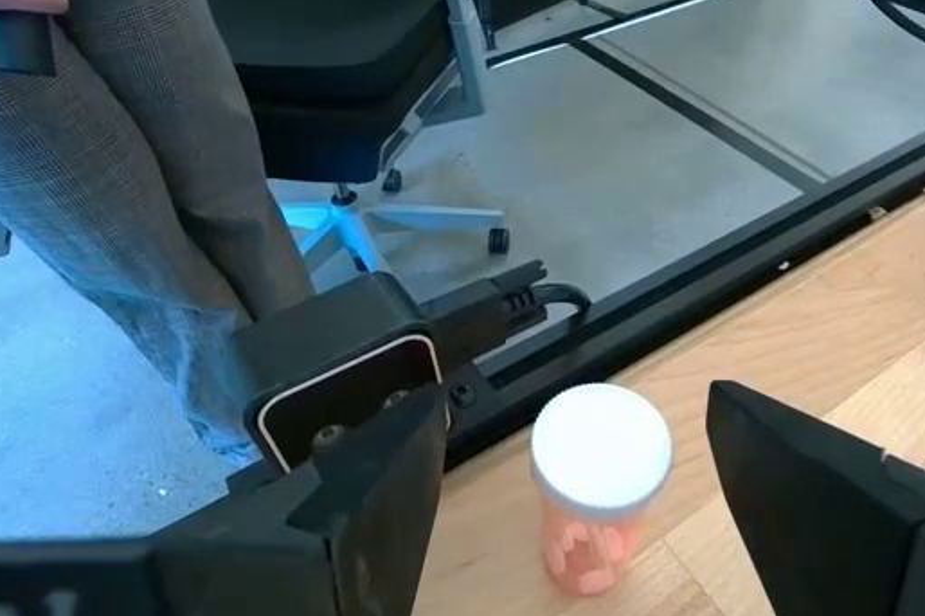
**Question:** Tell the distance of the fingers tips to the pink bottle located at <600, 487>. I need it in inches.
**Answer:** 0.6 inches

